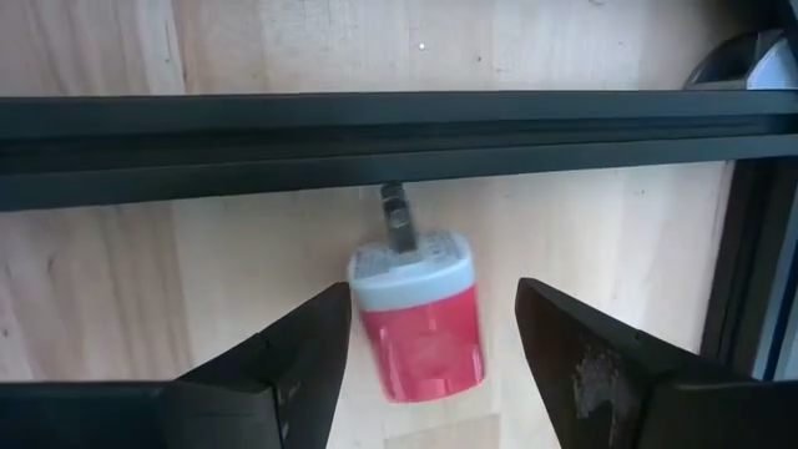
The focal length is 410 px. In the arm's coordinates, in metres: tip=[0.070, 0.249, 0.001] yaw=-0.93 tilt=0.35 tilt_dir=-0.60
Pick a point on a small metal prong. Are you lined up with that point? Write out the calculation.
Small metal prong: pixel (399, 221)
Going straight down, the gripper lands at: (438, 299)
Offset right in the picture: about -0.012 m
Offset up in the picture: about 0.023 m
Picture right, in the arm's axes = (cos(yaw), sin(yaw)) = (cos(-0.93), sin(-0.93)) = (0.598, -0.802)
Picture up, in the arm's axes = (-sin(yaw), cos(yaw)) = (0.802, 0.598)
Move = offset right * picture right + offset up * picture up = -0.012 * (0.598, -0.802) + 0.023 * (0.802, 0.598) = (0.011, 0.023) m
New position = tip + move = (0.070, 0.249) + (0.011, 0.023) = (0.081, 0.272) m
Distance to move = sqrt(0.011^2 + 0.023^2) = 0.025 m
Lined up (within 0.02 m)? 0.025 >= 0.02, so no
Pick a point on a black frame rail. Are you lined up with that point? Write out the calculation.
Black frame rail: pixel (399, 131)
Going straight down, the gripper lands at: (438, 299)
Offset right in the picture: about -0.011 m
Offset up in the picture: about 0.043 m
Picture right, in the arm's axes = (cos(yaw), sin(yaw)) = (cos(-0.93), sin(-0.93)) = (0.598, -0.802)
Picture up, in the arm's axes = (-sin(yaw), cos(yaw)) = (0.802, 0.598)
Move = offset right * picture right + offset up * picture up = -0.011 * (0.598, -0.802) + 0.043 * (0.802, 0.598) = (0.028, 0.035) m
New position = tip + move = (0.070, 0.249) + (0.028, 0.035) = (0.098, 0.284) m
Distance to move = sqrt(0.028^2 + 0.035^2) = 0.045 m
Lined up (within 0.02 m)? 0.045 >= 0.02, so no
